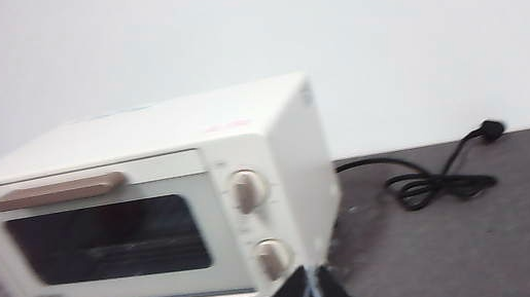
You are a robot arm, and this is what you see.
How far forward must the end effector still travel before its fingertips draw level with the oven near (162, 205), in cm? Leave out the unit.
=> 29.5
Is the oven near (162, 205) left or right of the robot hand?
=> left
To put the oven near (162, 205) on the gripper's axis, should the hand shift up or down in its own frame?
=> down
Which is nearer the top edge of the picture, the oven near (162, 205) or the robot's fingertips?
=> the oven near (162, 205)
